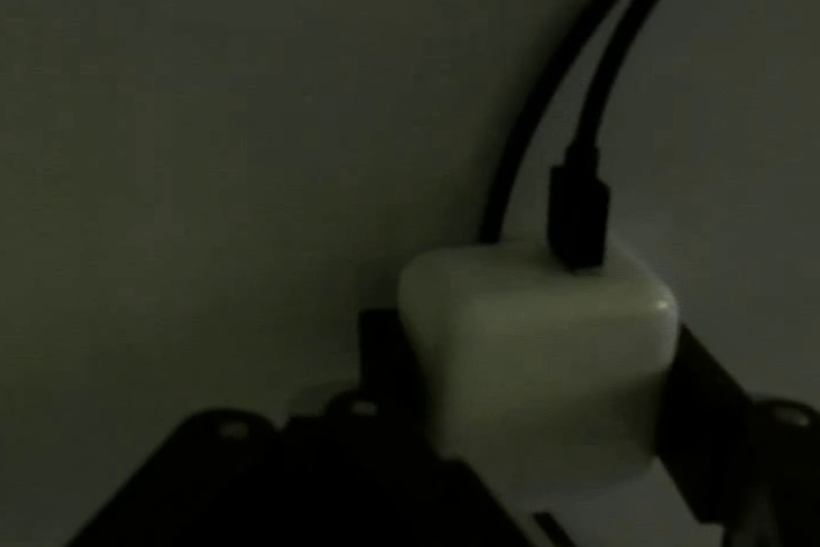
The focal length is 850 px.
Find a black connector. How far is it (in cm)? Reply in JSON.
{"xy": [579, 191], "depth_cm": 14.0}
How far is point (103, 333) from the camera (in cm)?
17.1
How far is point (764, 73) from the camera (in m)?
0.156
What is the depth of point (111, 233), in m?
0.162
